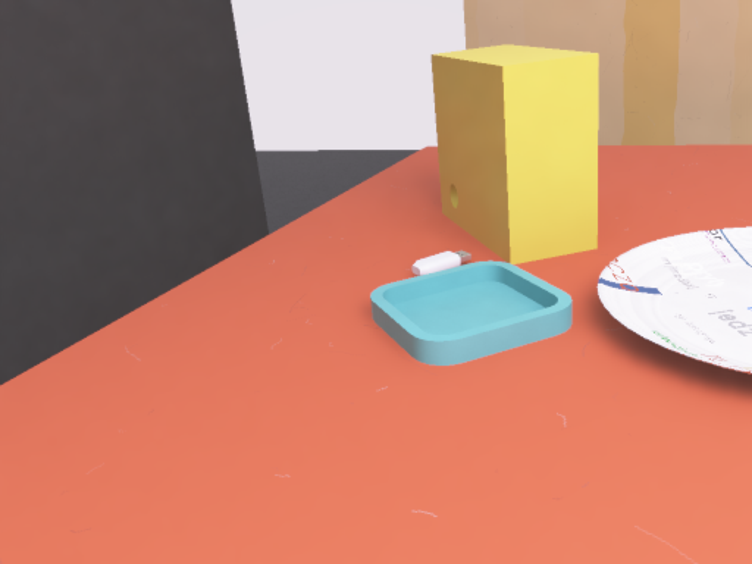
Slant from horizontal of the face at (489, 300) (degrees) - 0 degrees
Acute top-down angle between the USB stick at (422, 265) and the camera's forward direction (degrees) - 62 degrees
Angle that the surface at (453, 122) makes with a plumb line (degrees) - 0 degrees
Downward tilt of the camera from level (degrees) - 21 degrees
